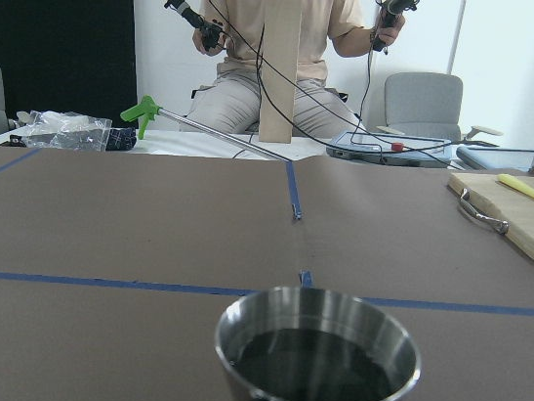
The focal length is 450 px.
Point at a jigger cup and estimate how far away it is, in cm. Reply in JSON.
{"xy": [319, 364], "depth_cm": 13.4}
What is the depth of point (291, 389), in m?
0.133
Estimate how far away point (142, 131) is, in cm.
127.8
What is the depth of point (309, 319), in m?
0.137
